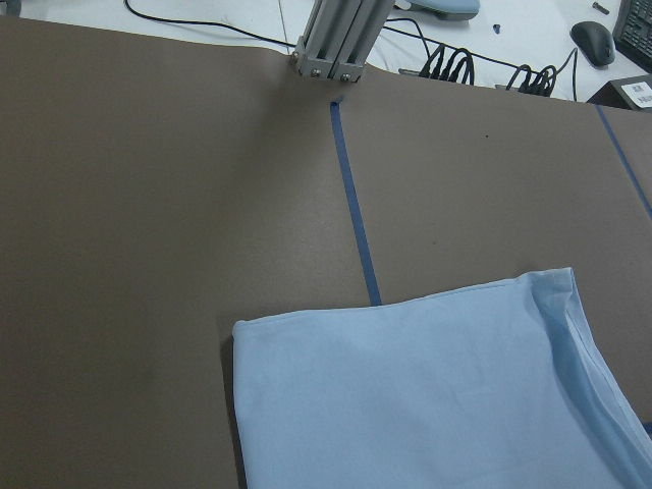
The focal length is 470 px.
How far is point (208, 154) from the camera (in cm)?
40.0
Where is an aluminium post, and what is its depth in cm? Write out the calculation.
Position in the image: (336, 40)
Edge pixels: (307, 20), (371, 48)
Apparent span = sqrt((371 - 307)^2 + (48 - 20)^2) = 70 px
Actual span: about 6.6 cm
Depth = focal length * actual span / apparent span = 470 * 6.6 / 70 = 44.3 cm
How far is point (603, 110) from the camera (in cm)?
64.5
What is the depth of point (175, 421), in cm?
29.9
